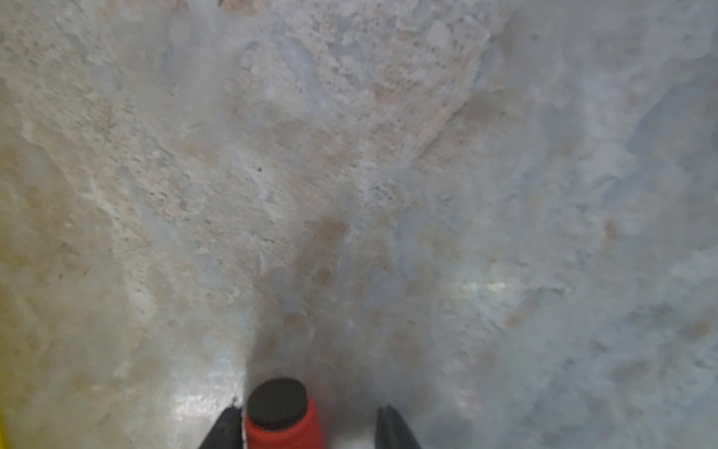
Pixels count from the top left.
does the spot at pixel x=231, y=144 exceed 50 millimetres in distance from the camera
A) No
B) Yes
B
does the spot at pixel x=360, y=440 exceed 70 millimetres in distance from the camera
A) Yes
B) No
A
does the spot at pixel x=315, y=121 exceed 49 millimetres in distance from the camera
A) Yes
B) No
A
does the spot at pixel x=644, y=158 exceed 52 millimetres in distance from the camera
A) No
B) Yes
B
does the spot at pixel x=675, y=268 exceed 60 millimetres in distance from the camera
A) Yes
B) No
A
